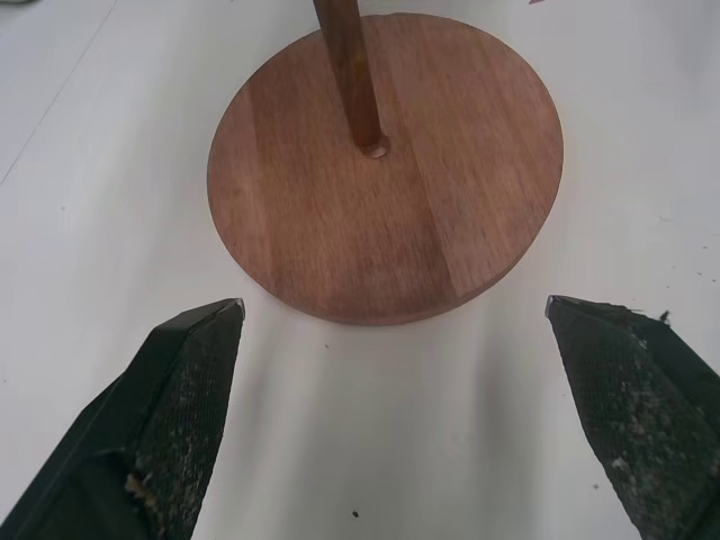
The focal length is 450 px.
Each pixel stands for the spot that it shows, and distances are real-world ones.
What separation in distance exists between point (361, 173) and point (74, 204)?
0.467 ft

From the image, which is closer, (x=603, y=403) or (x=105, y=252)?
(x=603, y=403)

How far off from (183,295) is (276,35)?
14.0 centimetres

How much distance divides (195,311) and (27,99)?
9.49 inches

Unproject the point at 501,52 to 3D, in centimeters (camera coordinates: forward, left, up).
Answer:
(18.4, -5.9, 9.2)

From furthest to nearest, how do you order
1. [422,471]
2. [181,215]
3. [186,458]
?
[181,215] → [422,471] → [186,458]

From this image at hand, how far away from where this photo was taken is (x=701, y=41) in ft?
0.590

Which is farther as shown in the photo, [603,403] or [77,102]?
[77,102]

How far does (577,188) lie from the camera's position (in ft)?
0.551

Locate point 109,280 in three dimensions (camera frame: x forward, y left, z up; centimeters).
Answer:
(19.1, 10.9, -0.4)

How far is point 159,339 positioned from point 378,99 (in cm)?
14.5

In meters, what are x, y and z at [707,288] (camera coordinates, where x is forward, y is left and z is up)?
(0.148, -0.117, -0.006)

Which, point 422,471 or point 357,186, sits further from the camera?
point 357,186

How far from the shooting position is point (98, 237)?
0.658 ft

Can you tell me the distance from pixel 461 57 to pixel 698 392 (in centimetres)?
16.4

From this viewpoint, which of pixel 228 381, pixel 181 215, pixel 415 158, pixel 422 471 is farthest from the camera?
pixel 181 215

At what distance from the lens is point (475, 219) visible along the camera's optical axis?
16.0 cm

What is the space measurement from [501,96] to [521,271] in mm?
72

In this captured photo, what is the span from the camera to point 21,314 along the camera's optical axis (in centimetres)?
19.4

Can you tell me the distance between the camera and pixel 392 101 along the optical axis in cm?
18.4

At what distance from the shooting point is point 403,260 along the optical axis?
159mm

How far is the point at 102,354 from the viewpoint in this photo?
180 millimetres

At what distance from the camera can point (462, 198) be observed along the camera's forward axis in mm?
164
